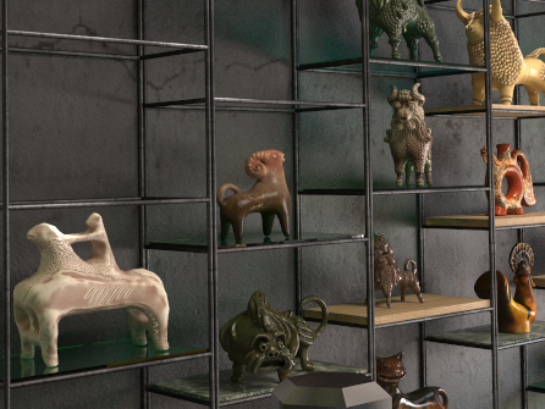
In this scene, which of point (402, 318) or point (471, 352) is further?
point (471, 352)

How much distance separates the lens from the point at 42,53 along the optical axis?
2.40 m

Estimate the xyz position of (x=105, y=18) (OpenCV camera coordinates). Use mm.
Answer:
(-391, -436, 2517)

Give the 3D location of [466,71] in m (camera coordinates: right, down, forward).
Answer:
(0.56, -0.38, 3.08)

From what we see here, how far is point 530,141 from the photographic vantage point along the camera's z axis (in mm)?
3619

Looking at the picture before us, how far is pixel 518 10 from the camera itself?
357cm

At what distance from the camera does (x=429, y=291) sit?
328 centimetres

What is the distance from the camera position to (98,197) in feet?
8.25

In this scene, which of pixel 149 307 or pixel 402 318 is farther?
pixel 402 318

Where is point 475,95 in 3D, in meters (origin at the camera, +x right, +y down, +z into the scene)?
(0.62, -0.33, 3.26)

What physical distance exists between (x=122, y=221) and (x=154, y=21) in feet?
1.61

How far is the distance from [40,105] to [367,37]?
2.74ft

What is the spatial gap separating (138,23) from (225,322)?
0.78m

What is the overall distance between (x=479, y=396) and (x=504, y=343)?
0.41m

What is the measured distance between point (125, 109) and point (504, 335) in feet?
4.55

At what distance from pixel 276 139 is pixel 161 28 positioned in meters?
0.46

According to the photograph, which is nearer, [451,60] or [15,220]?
[15,220]

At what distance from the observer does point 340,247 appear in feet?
9.95

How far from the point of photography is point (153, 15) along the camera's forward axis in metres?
2.60

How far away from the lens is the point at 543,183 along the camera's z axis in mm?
3507

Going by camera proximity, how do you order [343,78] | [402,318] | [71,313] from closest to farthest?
[71,313] → [402,318] → [343,78]

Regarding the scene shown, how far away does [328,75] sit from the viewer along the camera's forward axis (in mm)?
2994

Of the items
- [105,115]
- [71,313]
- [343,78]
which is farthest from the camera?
[343,78]
